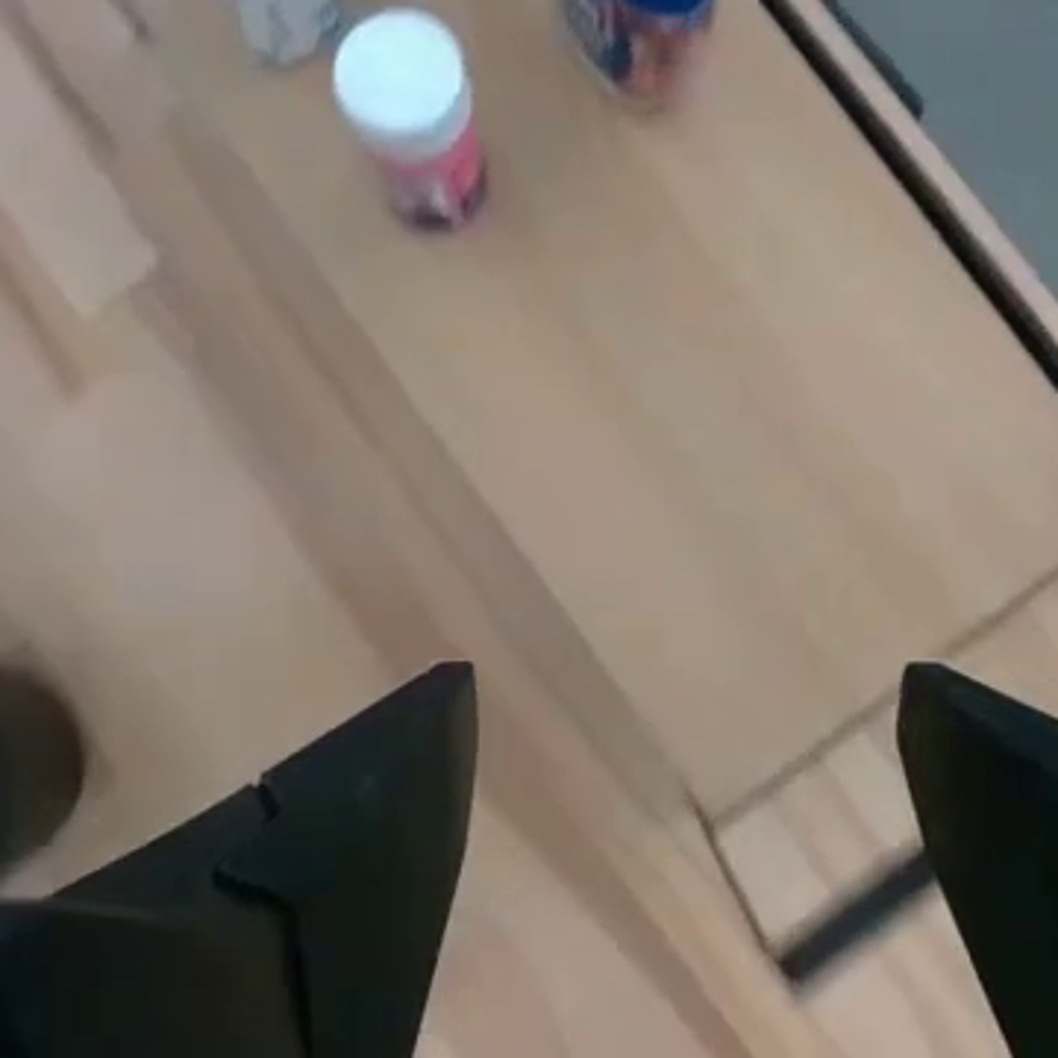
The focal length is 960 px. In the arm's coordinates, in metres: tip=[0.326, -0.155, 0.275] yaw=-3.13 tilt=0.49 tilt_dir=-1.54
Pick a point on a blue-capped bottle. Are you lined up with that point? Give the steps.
Blue-capped bottle: at (621, 45)
Where the gripper would land: (645, 671)
Gap right in the picture ≈ -0.010 m
Gap up in the picture ≈ 0.209 m
Picture right, in the arm's axes = (cos(yaw), sin(yaw)) = (cos(-3.13), sin(-3.13)) = (-1.000, -0.012)
Picture up, in the arm's axes = (-sin(yaw), cos(yaw)) = (0.012, -1.000)
Move = gap right * picture right + gap up * picture up = -0.010 * (-1.000, -0.012) + 0.209 * (0.012, -1.000) = (0.013, -0.209) m
New position = tip + move = (0.326, -0.155) + (0.013, -0.209) = (0.339, -0.364) m
Length of the move = sqrt(0.013^2 + (-0.209)^2) = 0.209 m
Lined up (within 0.02 m)? 0.209 >= 0.02, so no
